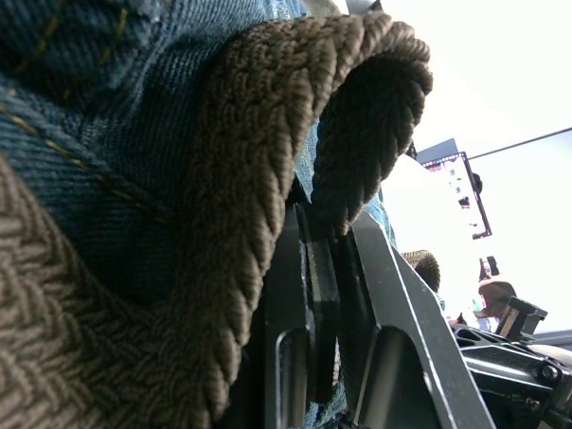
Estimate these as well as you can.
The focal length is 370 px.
Operator: Is the belt at (267, 178) at less than 12cm from the camera? Yes or no?
Robot: yes
Operator: Let me know the depth of the surface at (85, 296).
Robot: 6.2cm
Operator: If I'm looking through this camera, how far away is the surface at (325, 372)?
Robot: 6.7cm
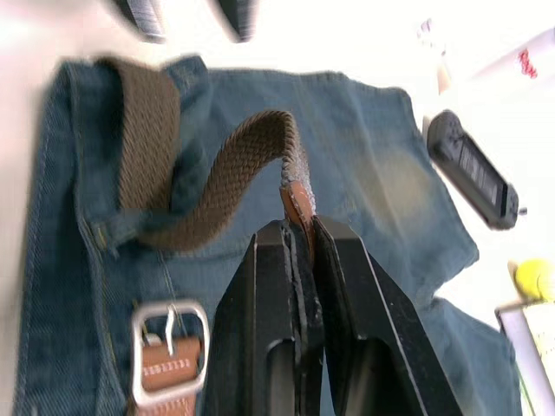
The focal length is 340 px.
Operator: Is the surface at (360, 169) at less than 60cm from the camera? Yes or no?
Robot: yes
Operator: Let me know the depth of the surface at (519, 263).
Robot: 62.5cm
Operator: If I'm looking through this camera, how far away is the surface at (240, 86)?
Robot: 30.9cm
